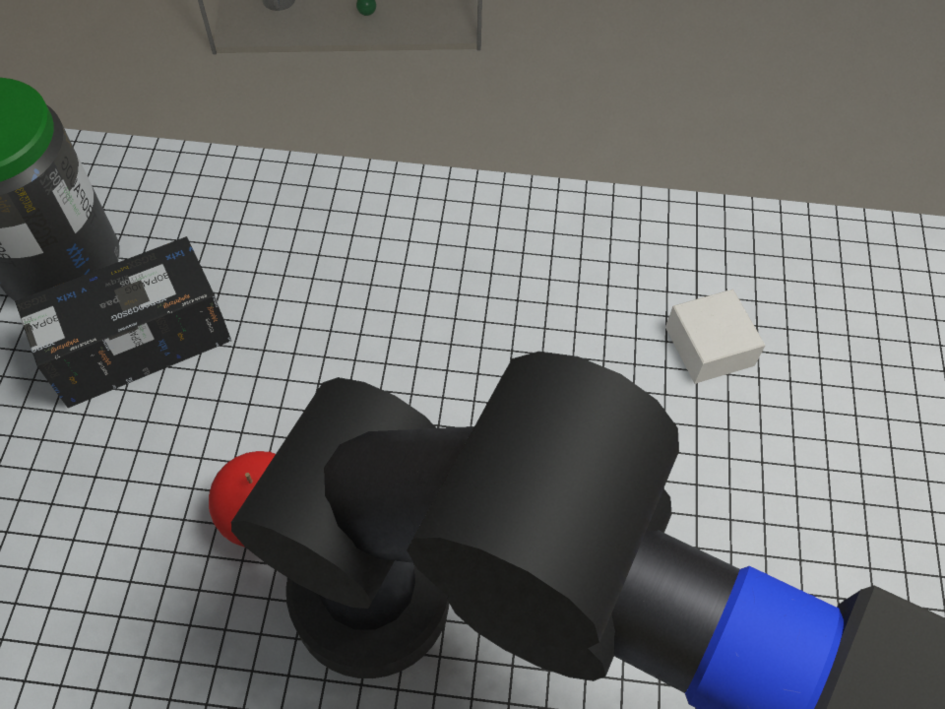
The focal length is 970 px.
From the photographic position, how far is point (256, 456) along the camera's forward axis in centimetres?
59.5

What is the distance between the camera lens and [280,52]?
2.046 meters

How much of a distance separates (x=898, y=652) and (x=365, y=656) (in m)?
0.291

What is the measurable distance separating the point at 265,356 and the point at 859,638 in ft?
1.464

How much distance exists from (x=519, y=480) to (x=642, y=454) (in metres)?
0.047

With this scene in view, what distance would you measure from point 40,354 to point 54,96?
1.558 meters

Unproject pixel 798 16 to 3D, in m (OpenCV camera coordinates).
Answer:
(0.713, -0.739, 2.126)

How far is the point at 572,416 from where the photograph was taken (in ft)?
1.091

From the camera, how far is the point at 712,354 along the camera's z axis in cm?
66.1

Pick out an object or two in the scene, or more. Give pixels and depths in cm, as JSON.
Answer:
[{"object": "box", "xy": [123, 322], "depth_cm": 63.4}]

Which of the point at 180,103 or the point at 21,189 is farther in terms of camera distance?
the point at 180,103

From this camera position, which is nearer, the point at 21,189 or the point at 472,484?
the point at 472,484

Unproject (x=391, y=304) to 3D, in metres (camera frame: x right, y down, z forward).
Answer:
(-0.060, -0.036, 0.715)

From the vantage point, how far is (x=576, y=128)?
1946 millimetres

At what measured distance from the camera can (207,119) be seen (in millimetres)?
1945

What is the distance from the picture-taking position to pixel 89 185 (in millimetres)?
670

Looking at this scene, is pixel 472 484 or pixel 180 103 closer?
pixel 472 484

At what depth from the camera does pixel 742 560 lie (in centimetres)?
61.8
